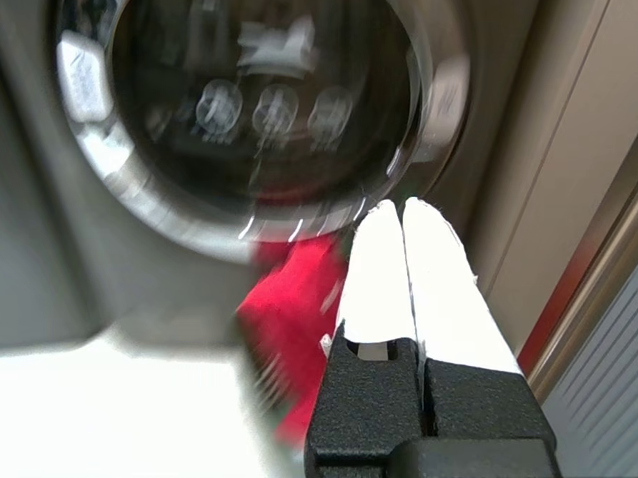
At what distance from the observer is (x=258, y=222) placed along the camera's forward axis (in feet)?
2.498

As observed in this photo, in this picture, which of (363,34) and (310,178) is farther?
(310,178)

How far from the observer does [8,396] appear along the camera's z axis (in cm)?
94.2

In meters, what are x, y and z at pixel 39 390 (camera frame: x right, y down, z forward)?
(-0.541, 0.295, 0.953)

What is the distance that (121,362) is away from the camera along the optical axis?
1.006m

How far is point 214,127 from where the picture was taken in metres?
0.666

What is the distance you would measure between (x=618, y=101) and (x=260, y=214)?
1.858 ft

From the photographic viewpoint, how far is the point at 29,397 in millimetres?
940

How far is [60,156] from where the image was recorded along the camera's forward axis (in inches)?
27.42

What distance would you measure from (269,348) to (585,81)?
62.9 cm

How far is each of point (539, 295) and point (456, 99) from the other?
48.0cm

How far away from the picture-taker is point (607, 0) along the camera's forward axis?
0.543 m

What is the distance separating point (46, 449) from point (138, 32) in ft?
2.416

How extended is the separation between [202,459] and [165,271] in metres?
0.348

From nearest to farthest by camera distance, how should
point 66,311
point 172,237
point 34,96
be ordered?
point 34,96, point 172,237, point 66,311

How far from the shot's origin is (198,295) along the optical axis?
0.880 meters

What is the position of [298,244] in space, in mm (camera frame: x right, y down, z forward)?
(-33, 8, 779)

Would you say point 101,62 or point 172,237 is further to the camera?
point 172,237

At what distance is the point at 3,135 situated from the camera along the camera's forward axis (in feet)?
2.334

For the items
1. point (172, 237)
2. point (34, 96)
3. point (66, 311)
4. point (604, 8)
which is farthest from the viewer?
point (66, 311)

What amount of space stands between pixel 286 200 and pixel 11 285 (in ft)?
1.731

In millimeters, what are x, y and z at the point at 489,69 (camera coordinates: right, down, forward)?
(237, -238, 627)

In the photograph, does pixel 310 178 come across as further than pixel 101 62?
Yes
